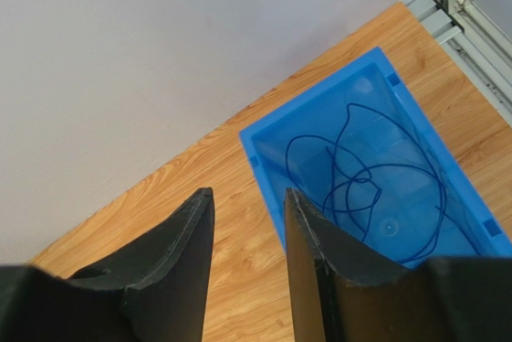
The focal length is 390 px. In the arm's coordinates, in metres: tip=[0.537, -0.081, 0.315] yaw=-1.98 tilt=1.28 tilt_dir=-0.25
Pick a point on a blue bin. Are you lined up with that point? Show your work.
Blue bin: at (350, 146)
Spot straight below the gripper: (390, 259)
Offset right in the picture ≈ -0.026 m
Offset up in the picture ≈ 0.124 m
Picture right, in the arm's axes = (cos(yaw), sin(yaw)) = (cos(-1.98), sin(-1.98)) = (-0.398, -0.917)
Picture up, in the arm's axes = (-sin(yaw), cos(yaw)) = (0.917, -0.398)
Move = offset right × picture right + offset up × picture up = -0.026 × (-0.398, -0.917) + 0.124 × (0.917, -0.398) = (0.124, -0.026) m
Target = tip + move = (0.537, -0.081) + (0.124, -0.026) = (0.661, -0.107) m
Distance to move = √(0.124² + (-0.026)²) = 0.127 m
Lined up (within 0.02 m)? 0.127 ≥ 0.02, so no
